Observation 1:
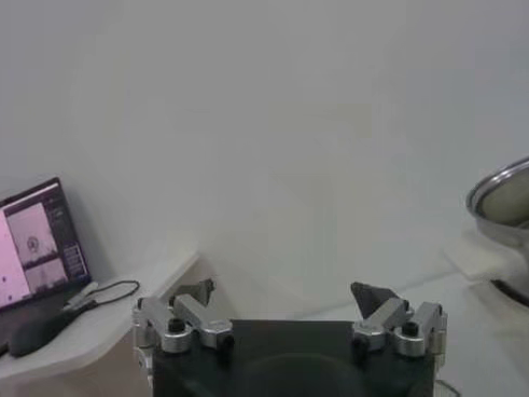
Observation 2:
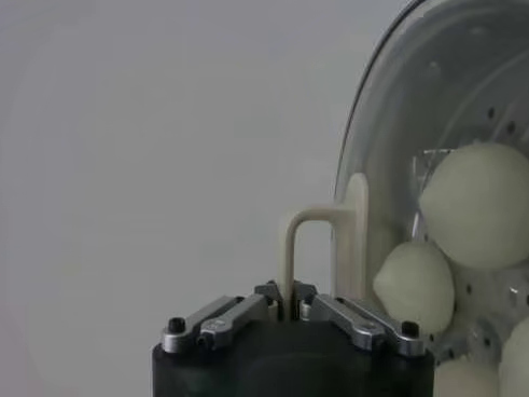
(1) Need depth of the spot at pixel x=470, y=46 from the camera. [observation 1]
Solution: 589 millimeters
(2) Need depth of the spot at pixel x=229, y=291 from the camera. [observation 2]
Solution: 529 millimeters
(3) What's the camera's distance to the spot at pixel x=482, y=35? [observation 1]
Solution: 581 millimeters
